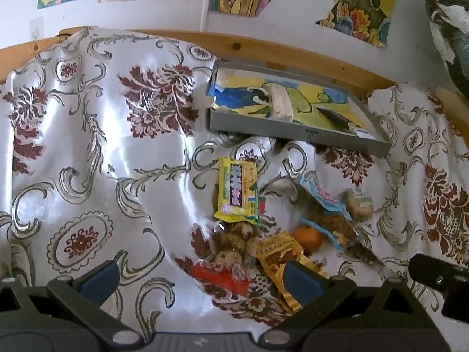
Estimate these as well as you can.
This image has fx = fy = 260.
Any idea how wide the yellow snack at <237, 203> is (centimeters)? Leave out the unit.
5
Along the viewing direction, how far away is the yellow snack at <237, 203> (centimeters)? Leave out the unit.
32
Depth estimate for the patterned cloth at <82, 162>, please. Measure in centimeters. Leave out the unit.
30
